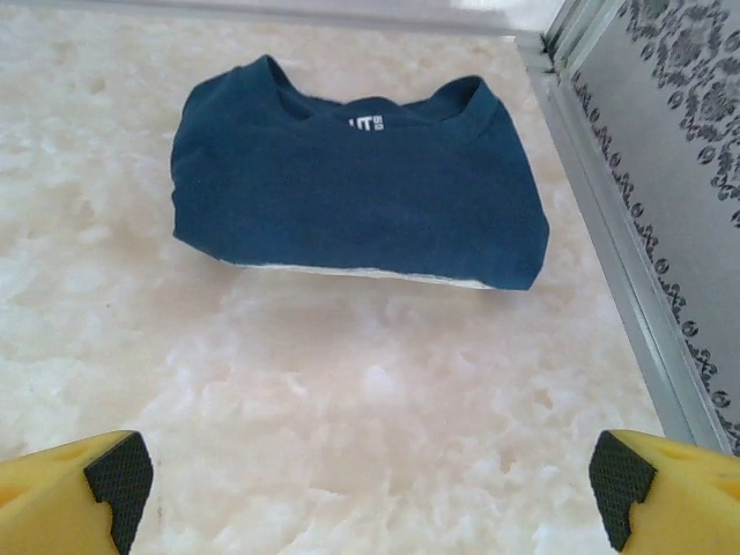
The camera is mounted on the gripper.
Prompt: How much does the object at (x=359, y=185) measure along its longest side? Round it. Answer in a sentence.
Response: Based on the photo, the length of the object at (x=359, y=185) is estimated at 0.24 m.

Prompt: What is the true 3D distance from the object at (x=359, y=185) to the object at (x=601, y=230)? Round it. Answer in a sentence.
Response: The object at (x=601, y=230) lies at a distance from the object at (x=359, y=185) of about 0.22 m.

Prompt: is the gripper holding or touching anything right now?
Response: no, it's empty

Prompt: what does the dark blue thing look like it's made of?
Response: it looks like soft fabric, maybe cotton.

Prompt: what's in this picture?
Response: a folded dark blue t-shirt lies on a cream marbled surface beside a grey strip with a dark floral pattern, with two yellow and black gripper fingers at the bottom corners.

